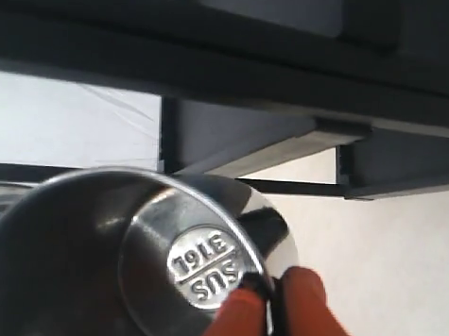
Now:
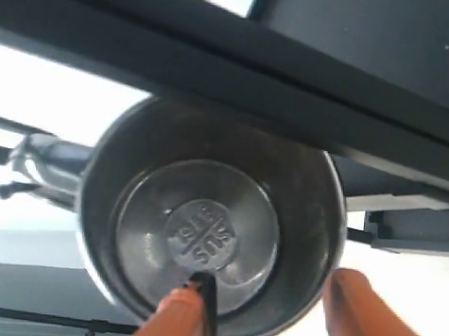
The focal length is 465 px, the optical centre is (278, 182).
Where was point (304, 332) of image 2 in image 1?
hidden
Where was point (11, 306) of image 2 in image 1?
out of view
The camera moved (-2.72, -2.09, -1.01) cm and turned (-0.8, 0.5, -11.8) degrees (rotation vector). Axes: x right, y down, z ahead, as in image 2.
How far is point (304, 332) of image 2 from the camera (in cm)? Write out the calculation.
Same point in image 1: hidden, so can't triangulate
Estimated depth ≈ 48.3 cm
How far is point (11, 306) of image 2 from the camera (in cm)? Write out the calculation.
Same point in image 1: out of view, so can't triangulate
Estimated depth ≈ 101.6 cm
